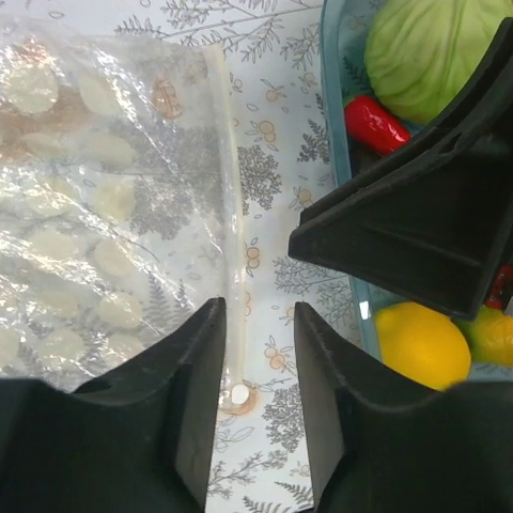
Measured sideways from the fingers, the position of the cabbage located at (425,45) is 10.2 cm to the right.
Relative to the camera, the cabbage located at (425,45) sits at a depth of 25.9 cm.
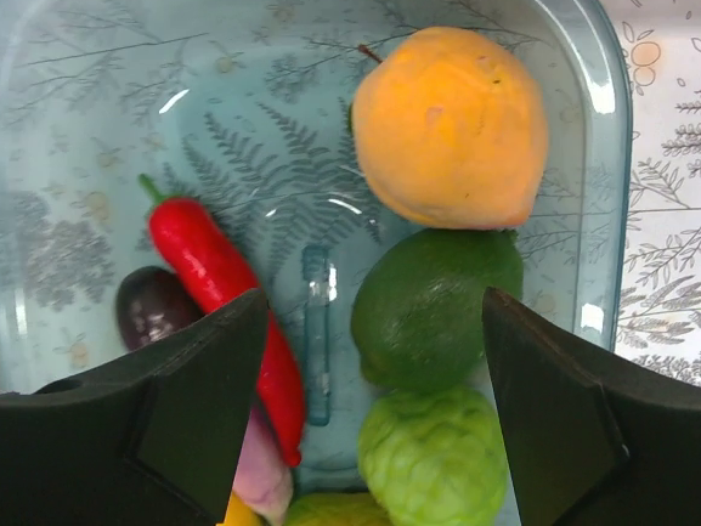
Measured sideways from the fingers, the position of the green cabbage located at (433,459) is 2.5 cm to the right.
Relative to the camera, the green cabbage located at (433,459) sits at a depth of 20.1 cm.
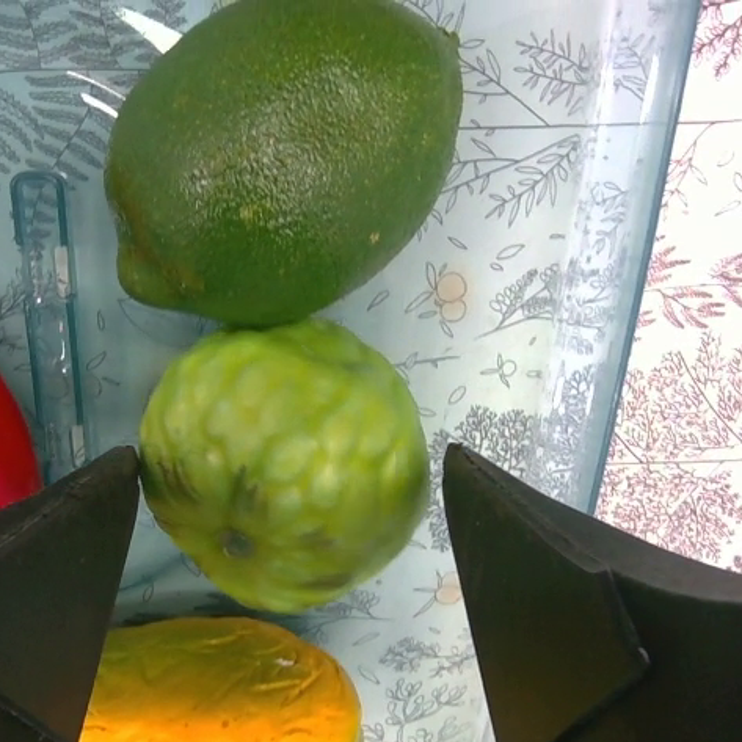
Relative to the camera, the bumpy green lime located at (286,479) sits at a depth of 12.5 cm.
